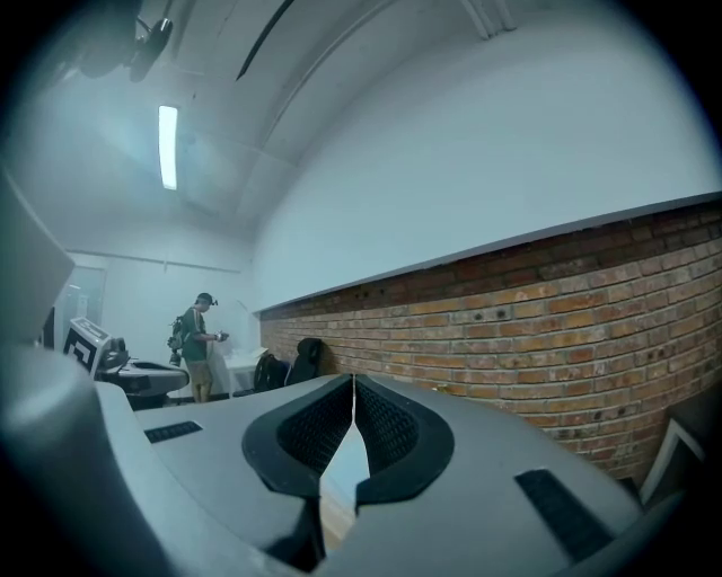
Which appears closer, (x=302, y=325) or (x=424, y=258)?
(x=424, y=258)

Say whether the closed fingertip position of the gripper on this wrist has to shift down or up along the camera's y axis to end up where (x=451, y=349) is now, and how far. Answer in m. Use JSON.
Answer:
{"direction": "down", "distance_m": 0.201}

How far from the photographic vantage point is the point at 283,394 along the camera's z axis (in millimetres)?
79

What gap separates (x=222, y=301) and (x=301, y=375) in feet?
6.970

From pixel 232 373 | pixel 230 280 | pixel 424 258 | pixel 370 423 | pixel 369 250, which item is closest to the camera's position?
pixel 370 423

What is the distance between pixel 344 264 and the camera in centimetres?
93.4

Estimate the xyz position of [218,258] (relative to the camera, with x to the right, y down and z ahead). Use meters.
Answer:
(-2.289, -0.495, 2.317)

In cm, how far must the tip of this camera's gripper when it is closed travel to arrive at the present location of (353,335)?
96.4

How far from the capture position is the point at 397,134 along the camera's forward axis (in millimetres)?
734

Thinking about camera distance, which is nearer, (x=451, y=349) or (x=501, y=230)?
(x=501, y=230)

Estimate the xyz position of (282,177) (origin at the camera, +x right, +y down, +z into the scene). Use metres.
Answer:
(-1.000, -1.475, 1.917)

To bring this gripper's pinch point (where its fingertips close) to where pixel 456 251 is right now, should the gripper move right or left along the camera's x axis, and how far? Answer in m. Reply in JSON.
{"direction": "right", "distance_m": 0.345}

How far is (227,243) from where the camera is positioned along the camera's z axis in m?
2.444

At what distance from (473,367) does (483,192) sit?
65.3 centimetres

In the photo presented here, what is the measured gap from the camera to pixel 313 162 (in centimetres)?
142.7

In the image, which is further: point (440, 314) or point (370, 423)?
point (440, 314)

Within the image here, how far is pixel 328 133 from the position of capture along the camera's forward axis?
1.299 metres

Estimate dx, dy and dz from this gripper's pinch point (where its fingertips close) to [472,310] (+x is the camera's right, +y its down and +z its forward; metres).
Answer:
(0.455, 0.033, 0.491)

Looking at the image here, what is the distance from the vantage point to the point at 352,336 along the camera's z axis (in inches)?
41.27

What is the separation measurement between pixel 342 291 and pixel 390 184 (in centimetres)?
72.0

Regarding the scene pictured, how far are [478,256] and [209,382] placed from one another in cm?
336.8

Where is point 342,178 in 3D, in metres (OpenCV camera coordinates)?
(-0.108, -0.751, 1.041)

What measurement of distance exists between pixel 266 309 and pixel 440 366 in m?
2.153

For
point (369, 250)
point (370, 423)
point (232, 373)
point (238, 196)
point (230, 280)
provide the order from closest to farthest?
point (370, 423), point (369, 250), point (232, 373), point (238, 196), point (230, 280)

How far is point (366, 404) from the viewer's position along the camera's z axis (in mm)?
92

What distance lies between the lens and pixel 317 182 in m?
1.287

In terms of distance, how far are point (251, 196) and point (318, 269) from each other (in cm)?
212.5
